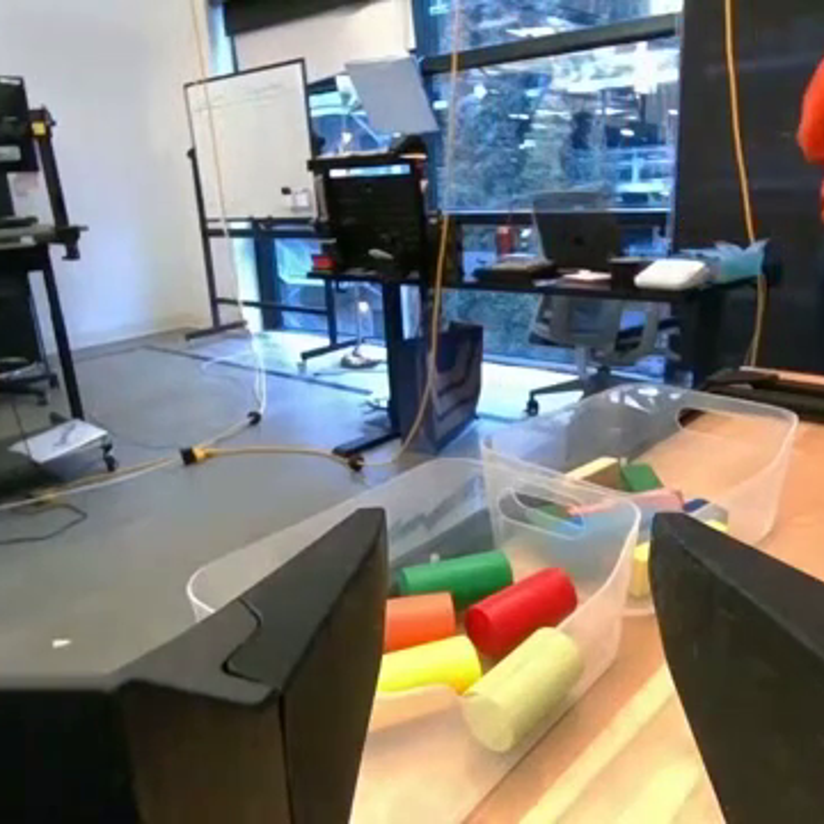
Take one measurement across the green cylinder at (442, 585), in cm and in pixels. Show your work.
Real span ≈ 6.2 cm
Edge pixels: (401, 594), (511, 572)
Span in pixels = √((511 - 401)² + (594 - 572)²) = 112 px
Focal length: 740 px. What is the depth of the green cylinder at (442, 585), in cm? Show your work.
Depth = focal length · real span / span in pixels = 740 · 6.2 / 112 = 41.0 cm
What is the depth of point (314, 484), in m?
2.802
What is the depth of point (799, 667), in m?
0.068
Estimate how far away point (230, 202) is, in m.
4.278
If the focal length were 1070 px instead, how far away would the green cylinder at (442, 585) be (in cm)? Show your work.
Depth = focal length · real span / span in pixels = 1070 · 6.2 / 112 = 59.2 cm
